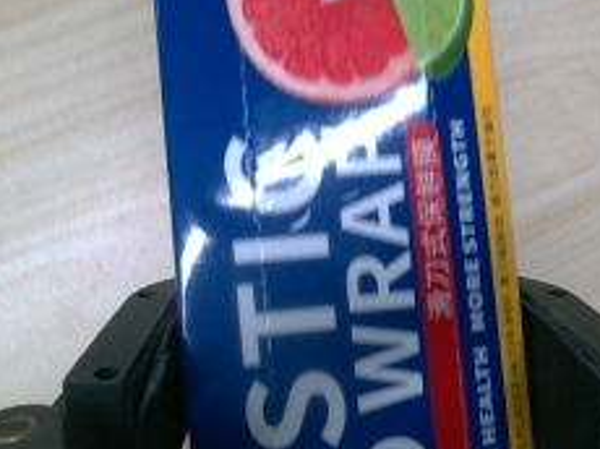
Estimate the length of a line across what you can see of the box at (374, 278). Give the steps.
Actual size ≈ 4.7 cm
Edges: (181, 294), (511, 267)
Size in the image = √((511 − 181)² + (294 − 267)²) = 331 px
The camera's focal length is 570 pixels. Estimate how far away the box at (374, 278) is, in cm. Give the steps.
Distance = focal length × actual size ÷ size in the image = 570 × 4.7 ÷ 331 = 8.1 cm
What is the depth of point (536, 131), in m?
0.14
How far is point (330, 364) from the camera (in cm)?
7.8
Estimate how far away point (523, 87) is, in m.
0.14
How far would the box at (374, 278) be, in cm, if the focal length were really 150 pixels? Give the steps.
Distance = focal length × actual size ÷ size in the image = 150 × 4.7 ÷ 331 = 2.1 cm
